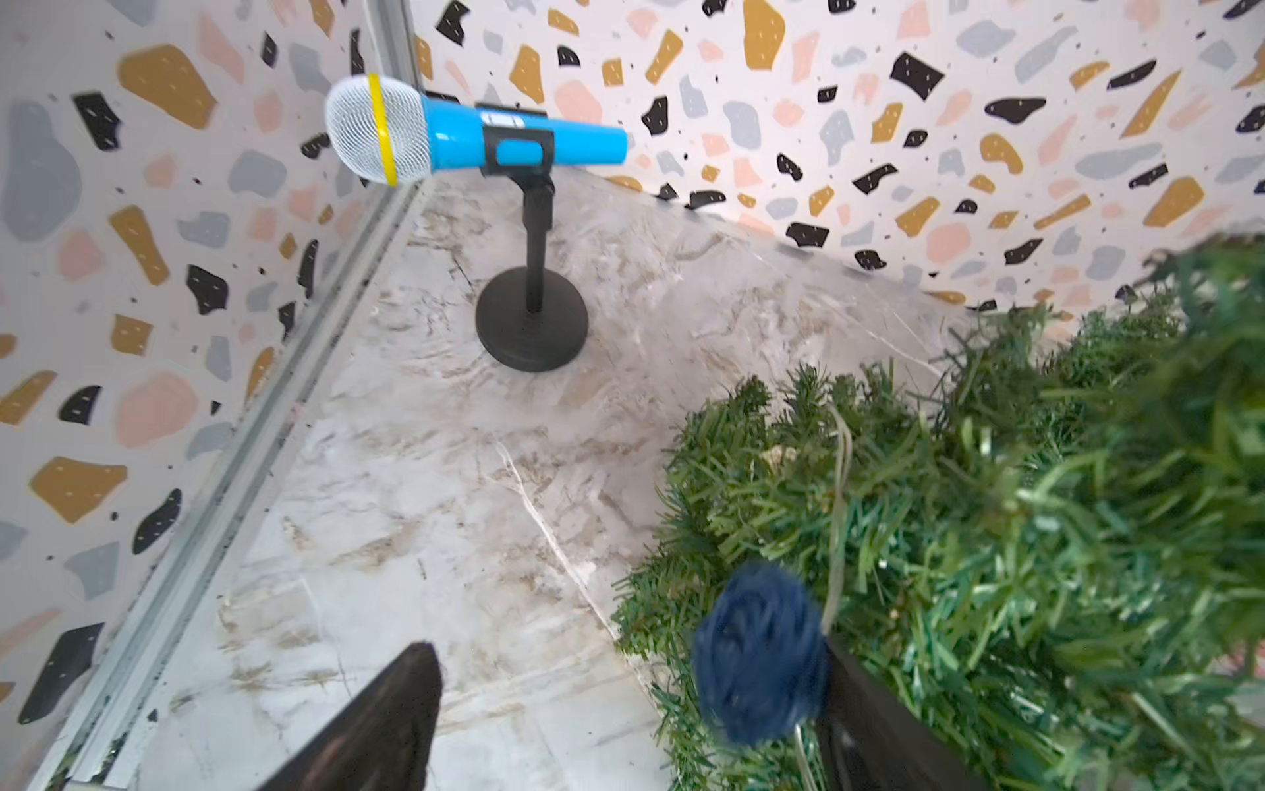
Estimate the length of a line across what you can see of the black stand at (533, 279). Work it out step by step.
Real span: about 20.4 cm
Edge pixels: (529, 372), (541, 130)
Span in the image = sqrt((541 - 529)^2 + (372 - 130)^2) = 242 px
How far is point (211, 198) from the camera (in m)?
0.349
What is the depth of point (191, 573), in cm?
33.2
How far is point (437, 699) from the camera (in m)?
0.092
